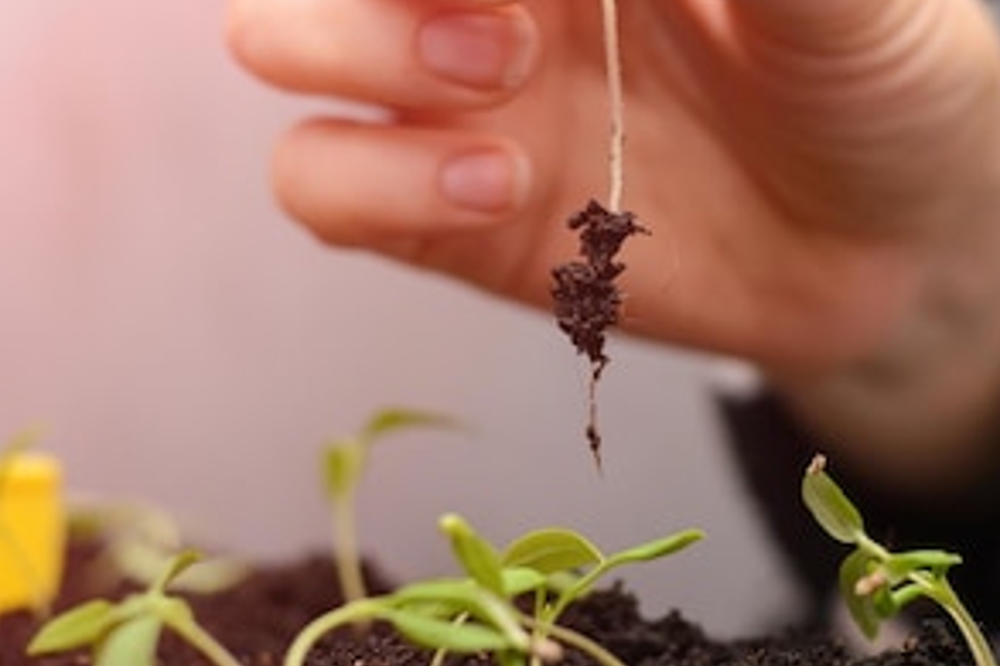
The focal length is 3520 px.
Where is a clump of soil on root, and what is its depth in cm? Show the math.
Pixel: (592, 295)
Edges: (592, 459), (598, 203)
Size in pixels = sqrt((598 - 592)^2 + (459 - 203)^2) = 256 px
Actual size: about 2.7 cm
Depth = focal length * actual size / size in pixels = 3520 * 2.7 / 256 = 37.1 cm
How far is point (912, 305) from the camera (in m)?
0.575
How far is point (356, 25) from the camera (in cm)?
45.3
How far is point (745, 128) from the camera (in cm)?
49.6
